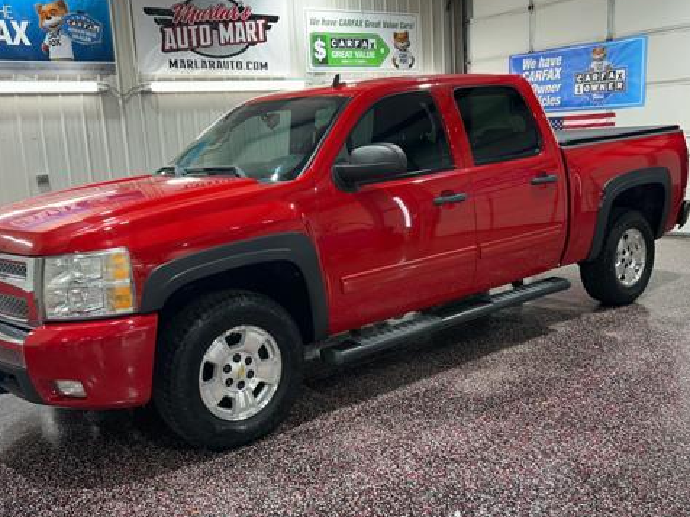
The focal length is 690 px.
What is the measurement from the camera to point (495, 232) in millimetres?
4501

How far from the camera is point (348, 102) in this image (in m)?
3.98

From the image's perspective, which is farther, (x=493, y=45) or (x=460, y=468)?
(x=493, y=45)

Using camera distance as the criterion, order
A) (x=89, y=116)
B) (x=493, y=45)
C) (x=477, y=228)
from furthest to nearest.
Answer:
(x=493, y=45)
(x=89, y=116)
(x=477, y=228)

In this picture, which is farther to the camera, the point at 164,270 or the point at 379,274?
the point at 379,274

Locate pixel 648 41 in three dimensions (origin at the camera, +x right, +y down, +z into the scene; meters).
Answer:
(4.03, -2.89, 9.36)

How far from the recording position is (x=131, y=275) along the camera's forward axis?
2969 mm

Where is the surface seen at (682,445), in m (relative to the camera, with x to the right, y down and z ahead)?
(1.57, 0.87, 3.29)

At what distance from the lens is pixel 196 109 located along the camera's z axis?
29.3 feet

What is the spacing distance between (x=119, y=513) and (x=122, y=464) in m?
0.47

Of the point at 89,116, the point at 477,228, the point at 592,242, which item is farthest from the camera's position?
the point at 89,116

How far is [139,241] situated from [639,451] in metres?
2.48

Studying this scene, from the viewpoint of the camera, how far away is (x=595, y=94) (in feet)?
33.1

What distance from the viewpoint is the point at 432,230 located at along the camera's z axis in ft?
13.5

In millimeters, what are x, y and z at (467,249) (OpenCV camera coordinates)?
(765, -54, 4351)

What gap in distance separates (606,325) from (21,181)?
623 centimetres

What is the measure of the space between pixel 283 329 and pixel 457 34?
9739mm

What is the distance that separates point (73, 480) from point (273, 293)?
4.42 feet

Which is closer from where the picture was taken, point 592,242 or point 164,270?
point 164,270

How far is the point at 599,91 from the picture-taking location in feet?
32.9

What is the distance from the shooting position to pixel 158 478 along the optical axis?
10.4ft

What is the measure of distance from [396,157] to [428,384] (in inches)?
57.1

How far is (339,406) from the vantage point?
396 cm
